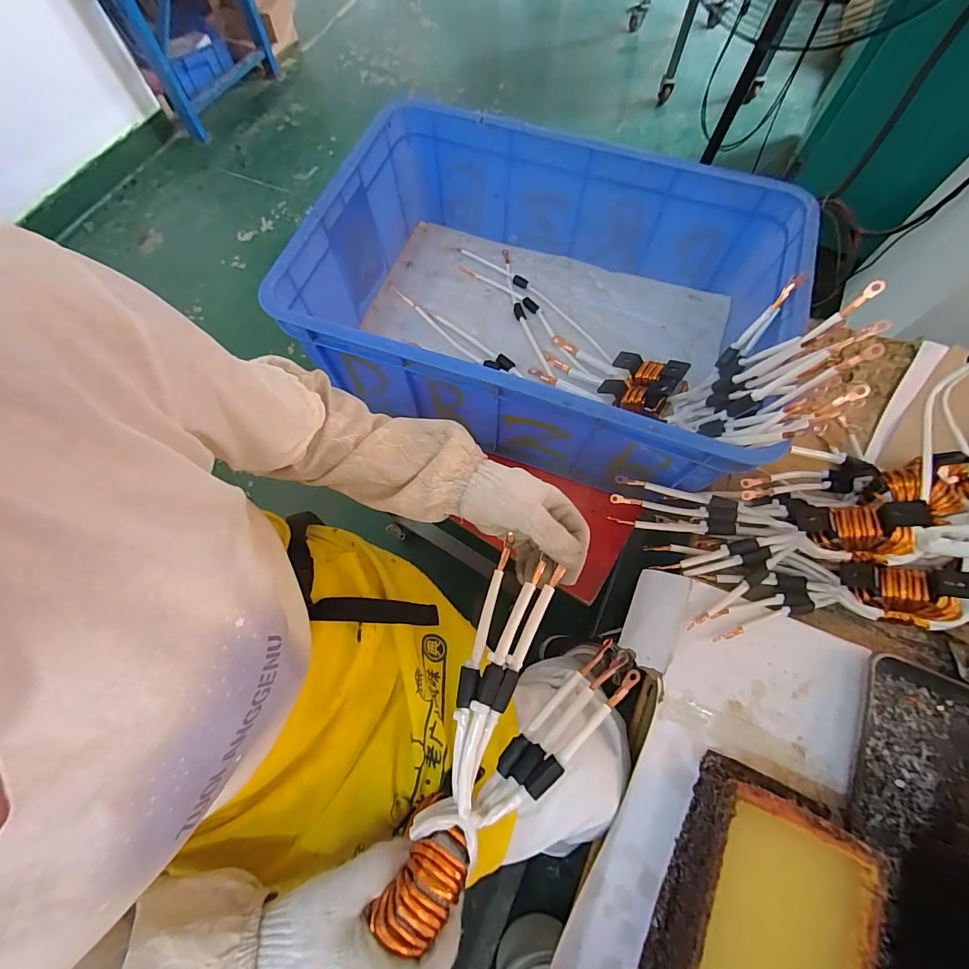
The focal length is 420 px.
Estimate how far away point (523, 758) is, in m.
0.309
